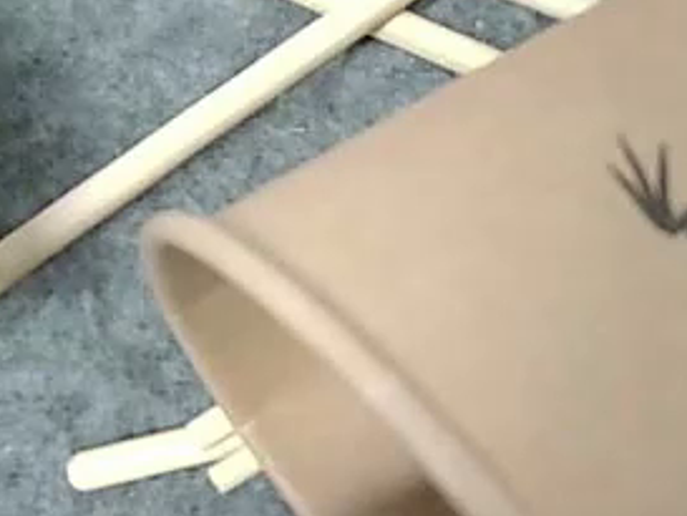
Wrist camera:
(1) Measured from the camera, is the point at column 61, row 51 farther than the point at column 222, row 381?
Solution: Yep.
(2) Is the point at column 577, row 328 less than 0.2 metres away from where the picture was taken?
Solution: Yep.
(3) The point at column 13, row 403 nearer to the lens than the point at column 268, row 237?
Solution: Nope.
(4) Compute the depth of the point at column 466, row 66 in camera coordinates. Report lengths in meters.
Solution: 0.180
